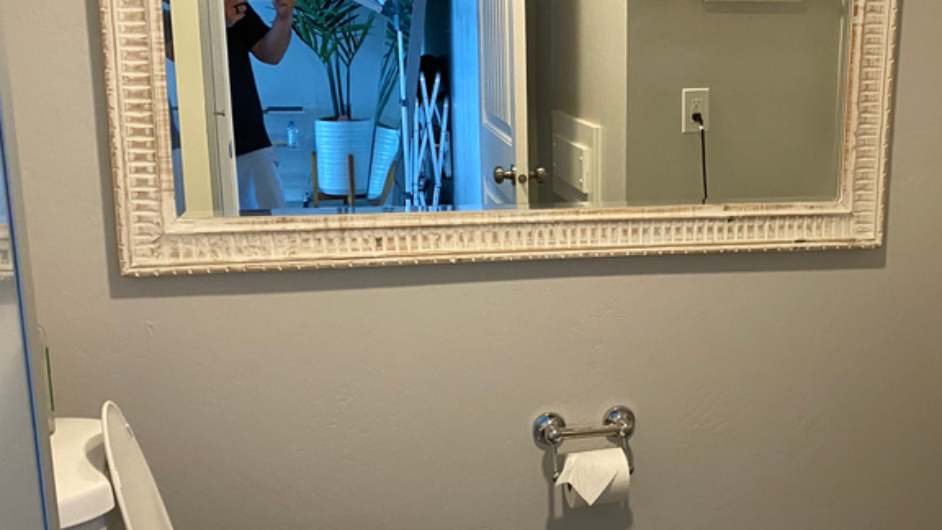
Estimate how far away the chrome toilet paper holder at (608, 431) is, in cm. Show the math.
Opposite edges: (531, 435), (634, 432)
Actual span: about 20.9 cm
Apparent span = sqrt((634 - 531)^2 + (435 - 432)^2) = 103 px
Focal length: about 1220 px
Depth = focal length * actual span / apparent span = 1220 * 20.9 / 103 = 247.6 cm
